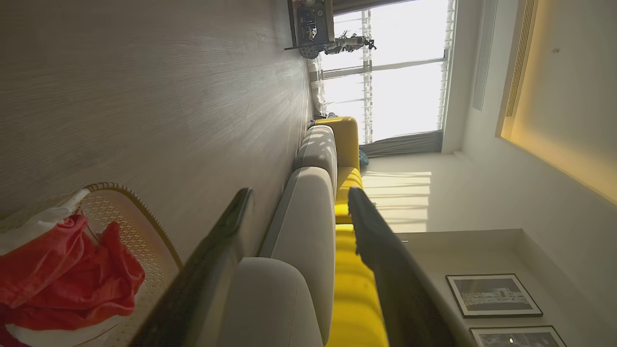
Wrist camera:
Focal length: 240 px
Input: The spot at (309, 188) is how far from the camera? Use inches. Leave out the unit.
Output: 63.1
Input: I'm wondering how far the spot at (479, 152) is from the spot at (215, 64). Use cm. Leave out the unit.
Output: 378.7
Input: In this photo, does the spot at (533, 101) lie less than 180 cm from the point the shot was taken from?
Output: No
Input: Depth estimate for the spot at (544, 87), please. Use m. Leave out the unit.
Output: 2.443
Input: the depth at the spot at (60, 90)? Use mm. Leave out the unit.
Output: 400
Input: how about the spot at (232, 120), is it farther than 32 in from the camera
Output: Yes
